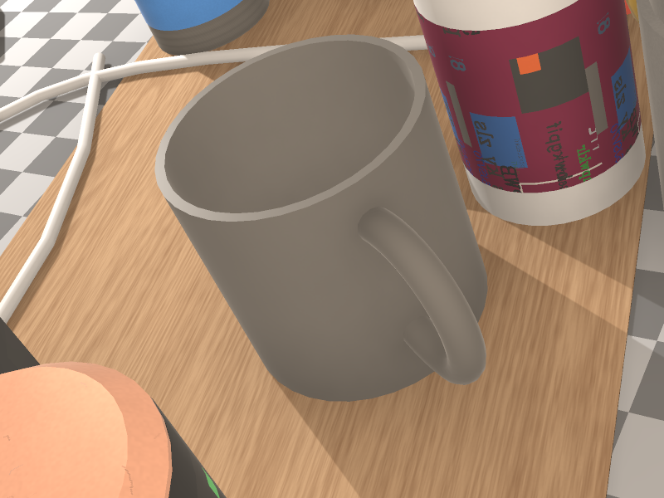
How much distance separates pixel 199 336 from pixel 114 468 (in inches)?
8.32

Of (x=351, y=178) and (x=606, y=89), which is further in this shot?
(x=606, y=89)

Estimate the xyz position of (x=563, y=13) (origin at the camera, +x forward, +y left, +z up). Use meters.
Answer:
(0.266, -0.064, 0.065)

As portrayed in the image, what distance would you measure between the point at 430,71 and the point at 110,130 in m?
0.155

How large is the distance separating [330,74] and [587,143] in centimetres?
8.2

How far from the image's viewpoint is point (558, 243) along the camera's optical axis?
312 mm

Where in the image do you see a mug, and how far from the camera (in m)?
[324, 241], 0.249 m

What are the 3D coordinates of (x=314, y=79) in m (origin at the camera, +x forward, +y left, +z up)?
(0.305, 0.006, 0.053)

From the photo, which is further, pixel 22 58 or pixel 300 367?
pixel 22 58

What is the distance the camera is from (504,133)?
0.971ft

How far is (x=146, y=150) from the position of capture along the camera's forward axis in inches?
17.01

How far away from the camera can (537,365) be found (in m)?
0.281

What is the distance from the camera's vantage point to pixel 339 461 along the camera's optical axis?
28.0cm

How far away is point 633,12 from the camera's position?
34.0 centimetres

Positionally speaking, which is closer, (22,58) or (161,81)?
(161,81)

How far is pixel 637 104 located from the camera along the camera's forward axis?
0.311 meters

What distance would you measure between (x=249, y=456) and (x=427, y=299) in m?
0.093

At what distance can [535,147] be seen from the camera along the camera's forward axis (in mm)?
296
